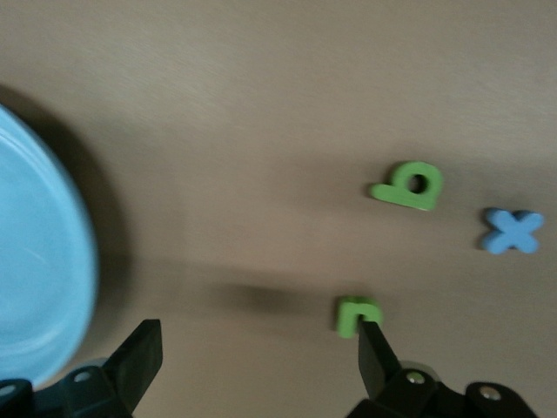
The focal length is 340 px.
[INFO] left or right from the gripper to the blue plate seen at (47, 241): left
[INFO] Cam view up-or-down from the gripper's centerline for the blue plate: up
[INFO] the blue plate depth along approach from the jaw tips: 4 cm
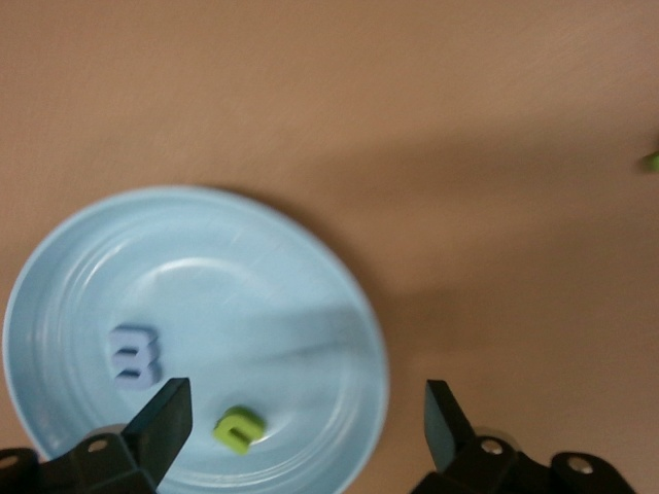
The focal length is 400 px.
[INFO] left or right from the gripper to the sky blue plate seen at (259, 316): left
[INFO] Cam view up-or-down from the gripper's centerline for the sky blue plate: up
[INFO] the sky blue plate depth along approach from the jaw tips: 5 cm
